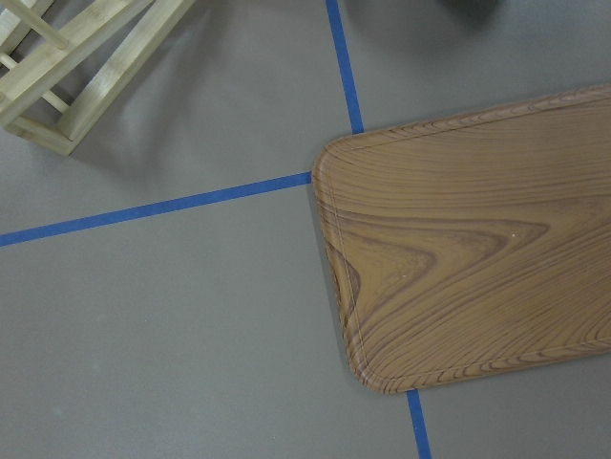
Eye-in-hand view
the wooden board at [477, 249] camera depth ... 36 centimetres.
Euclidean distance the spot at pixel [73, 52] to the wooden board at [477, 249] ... 33 centimetres.
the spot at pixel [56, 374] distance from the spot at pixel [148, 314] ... 9 centimetres.
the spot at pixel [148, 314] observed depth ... 38 centimetres.
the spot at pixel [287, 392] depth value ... 37 centimetres.
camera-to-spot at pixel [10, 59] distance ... 38 centimetres.
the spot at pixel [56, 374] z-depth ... 38 centimetres.
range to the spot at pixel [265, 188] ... 38 centimetres.
